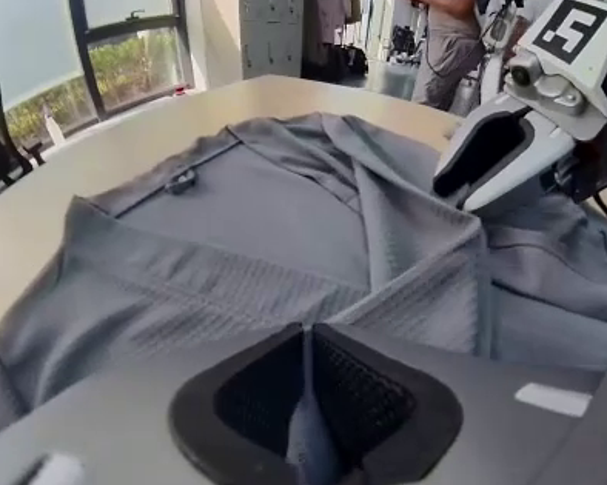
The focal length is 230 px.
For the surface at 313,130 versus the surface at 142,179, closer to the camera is the surface at 142,179.
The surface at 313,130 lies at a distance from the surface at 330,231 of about 171 mm.
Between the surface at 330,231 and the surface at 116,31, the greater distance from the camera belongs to the surface at 116,31.
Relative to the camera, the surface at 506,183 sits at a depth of 129 mm.
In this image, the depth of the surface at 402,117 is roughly 368 mm.
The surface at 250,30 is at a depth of 1295 mm.
